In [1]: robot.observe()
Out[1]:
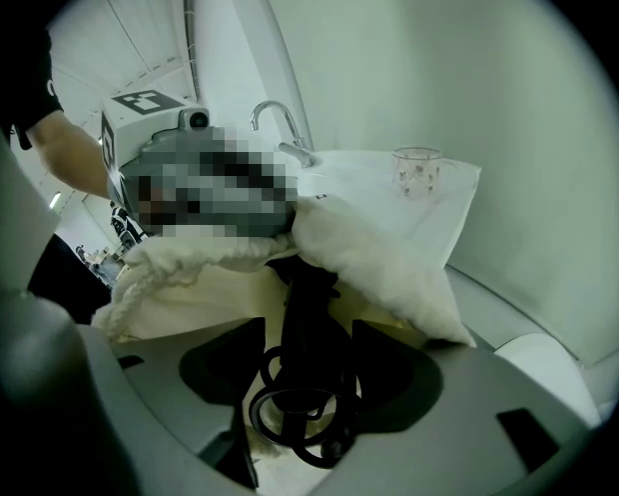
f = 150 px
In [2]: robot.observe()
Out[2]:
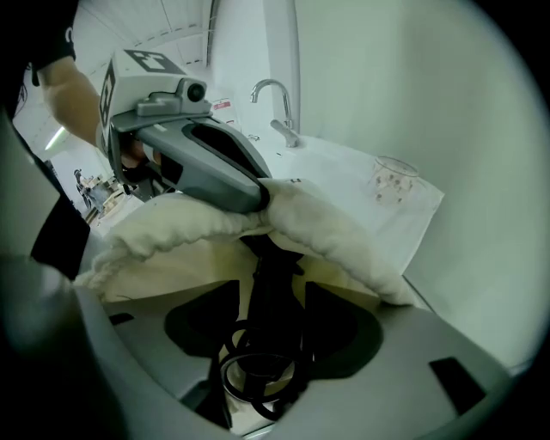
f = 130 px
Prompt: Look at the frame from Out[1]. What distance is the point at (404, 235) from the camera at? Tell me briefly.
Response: Roughly 19.2 cm from the viewpoint.

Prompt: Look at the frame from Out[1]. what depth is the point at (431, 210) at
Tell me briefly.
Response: 19.9 cm, roughly.

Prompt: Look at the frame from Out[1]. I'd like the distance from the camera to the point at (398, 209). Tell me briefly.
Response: Looks like 23.6 cm.

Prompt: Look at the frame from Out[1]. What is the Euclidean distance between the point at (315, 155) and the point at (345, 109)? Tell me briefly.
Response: roughly 22.4 cm

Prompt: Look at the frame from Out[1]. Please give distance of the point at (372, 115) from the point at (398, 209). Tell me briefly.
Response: Around 41.2 cm.

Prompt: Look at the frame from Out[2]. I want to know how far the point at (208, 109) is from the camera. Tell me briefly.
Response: Roughly 10.2 cm from the viewpoint.

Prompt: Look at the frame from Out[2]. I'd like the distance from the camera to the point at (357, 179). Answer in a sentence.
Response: The point at (357, 179) sits about 29.1 cm away.

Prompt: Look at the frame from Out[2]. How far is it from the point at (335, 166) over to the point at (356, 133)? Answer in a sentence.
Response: It comes to 23.9 cm.

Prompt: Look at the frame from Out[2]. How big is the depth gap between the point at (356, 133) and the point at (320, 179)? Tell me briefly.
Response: About 8.2 cm.

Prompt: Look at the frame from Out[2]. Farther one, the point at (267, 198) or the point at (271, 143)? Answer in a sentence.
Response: I think the point at (271, 143).

